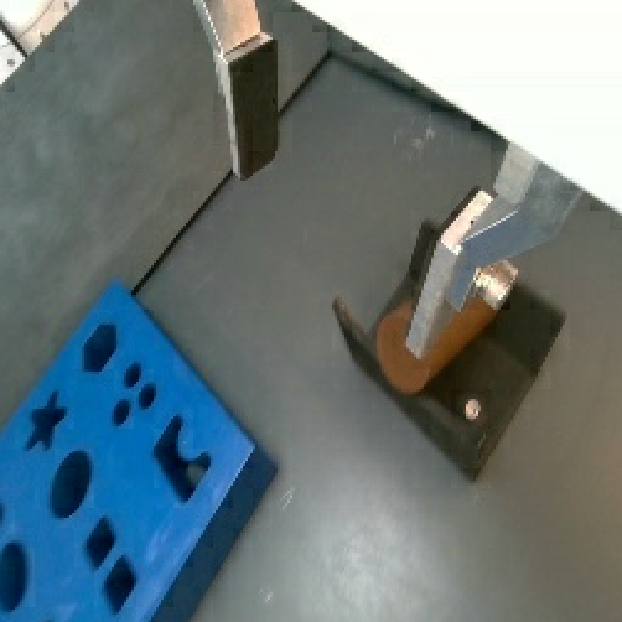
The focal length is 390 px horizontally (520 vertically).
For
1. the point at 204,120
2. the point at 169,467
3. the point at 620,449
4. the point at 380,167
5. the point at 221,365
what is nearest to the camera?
the point at 620,449

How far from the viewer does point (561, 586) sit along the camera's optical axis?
24.4 cm

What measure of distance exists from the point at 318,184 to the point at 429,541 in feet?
0.956

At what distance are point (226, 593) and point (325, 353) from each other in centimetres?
16.8

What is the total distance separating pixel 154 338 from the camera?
1.171ft

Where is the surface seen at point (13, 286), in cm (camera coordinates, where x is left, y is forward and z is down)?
(32.5, 41.5, -2.0)

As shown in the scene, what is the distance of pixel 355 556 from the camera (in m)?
0.286

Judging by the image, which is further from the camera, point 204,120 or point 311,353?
point 204,120

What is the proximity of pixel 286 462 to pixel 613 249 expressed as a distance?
0.972ft

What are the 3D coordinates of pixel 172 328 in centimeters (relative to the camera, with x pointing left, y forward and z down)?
(15.2, 42.2, 1.4)

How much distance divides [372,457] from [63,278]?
0.369m

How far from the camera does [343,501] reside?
0.302 m

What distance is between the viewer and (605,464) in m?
0.261

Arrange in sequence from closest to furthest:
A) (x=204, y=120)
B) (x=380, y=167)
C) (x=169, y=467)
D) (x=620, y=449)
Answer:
(x=620, y=449) < (x=169, y=467) < (x=380, y=167) < (x=204, y=120)

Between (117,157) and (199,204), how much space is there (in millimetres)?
98

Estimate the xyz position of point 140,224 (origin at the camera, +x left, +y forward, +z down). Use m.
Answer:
(0.201, 0.452, -0.077)

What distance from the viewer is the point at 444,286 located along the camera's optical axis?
111mm

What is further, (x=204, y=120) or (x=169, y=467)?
(x=204, y=120)

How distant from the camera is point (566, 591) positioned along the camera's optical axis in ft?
0.797

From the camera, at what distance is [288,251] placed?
41.4 centimetres

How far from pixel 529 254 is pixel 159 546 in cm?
34.5

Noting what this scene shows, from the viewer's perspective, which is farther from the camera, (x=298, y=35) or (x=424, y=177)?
(x=298, y=35)

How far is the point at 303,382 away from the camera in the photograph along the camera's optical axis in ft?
1.151
